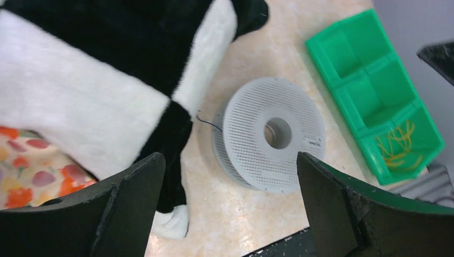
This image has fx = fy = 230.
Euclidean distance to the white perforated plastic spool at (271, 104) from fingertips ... 26.8 cm
